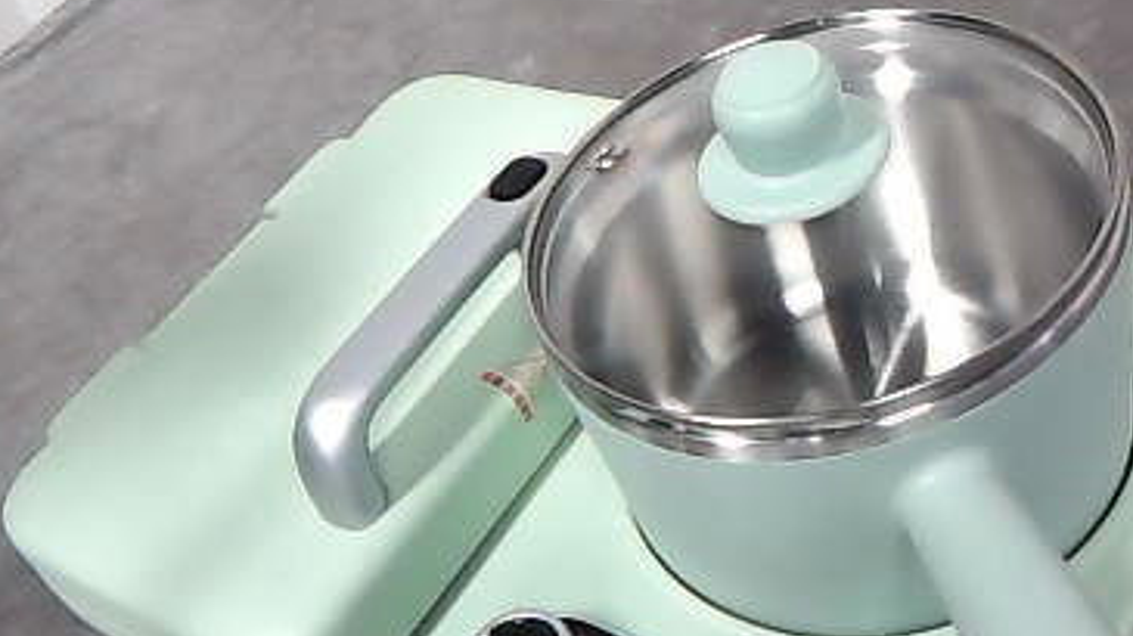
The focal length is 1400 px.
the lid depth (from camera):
34.6 centimeters.
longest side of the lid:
15.3 centimeters.
